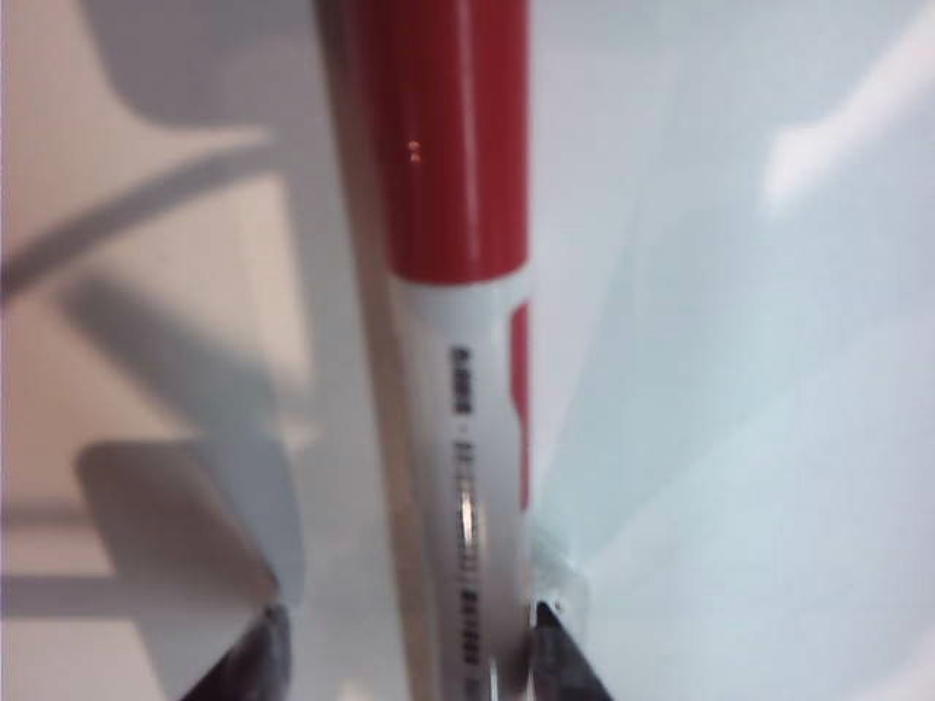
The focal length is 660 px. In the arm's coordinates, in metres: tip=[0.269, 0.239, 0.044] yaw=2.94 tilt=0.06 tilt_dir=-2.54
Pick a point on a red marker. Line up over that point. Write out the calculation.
Red marker: at (443, 62)
Going straight down, the gripper lands at: (413, 606)
Gap right in the image ~ 0.006 m
Gap up in the image ~ 0.073 m
Image right, in the arm's axes = (cos(yaw), sin(yaw)) = (cos(2.94), sin(2.94)) = (-0.980, 0.200)
Image up, in the arm's axes = (-sin(yaw), cos(yaw)) = (-0.200, -0.980)
Move = gap right * image right + gap up * image up = 0.006 * (-0.980, 0.200) + 0.073 * (-0.200, -0.980) = (-0.020, -0.070) m
Goal = tip + move = (0.269, 0.239) + (-0.020, -0.070) = (0.249, 0.169) m
Length of the move = sqrt((-0.020)**2 + (-0.070)**2) = 0.073 m
Lined up before moving (within 0.02 m)? 0.073 >= 0.02, so no
